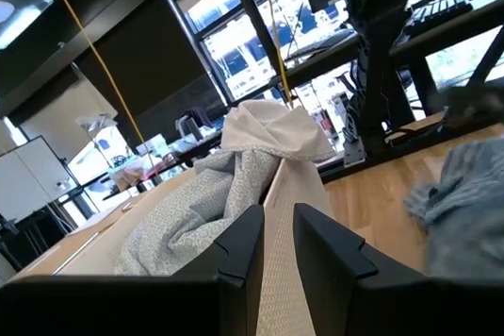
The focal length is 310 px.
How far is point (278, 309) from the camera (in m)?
0.211
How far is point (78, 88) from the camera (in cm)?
341.2
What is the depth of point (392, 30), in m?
0.479
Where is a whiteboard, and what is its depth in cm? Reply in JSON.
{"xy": [20, 178], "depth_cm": 340.2}
